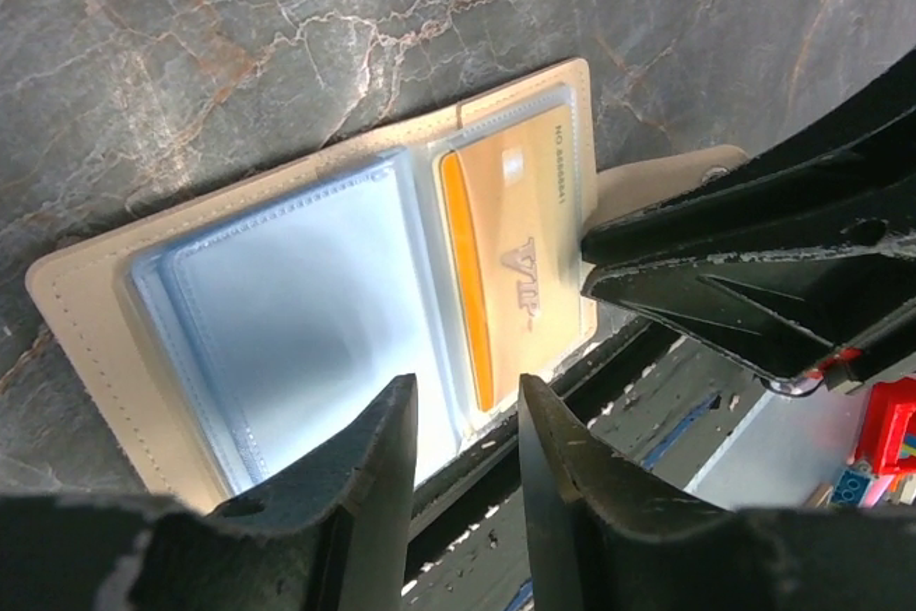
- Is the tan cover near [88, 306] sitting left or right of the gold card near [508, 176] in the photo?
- left
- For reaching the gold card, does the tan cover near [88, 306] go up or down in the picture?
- up
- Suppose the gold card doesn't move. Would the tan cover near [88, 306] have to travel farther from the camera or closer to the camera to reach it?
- farther
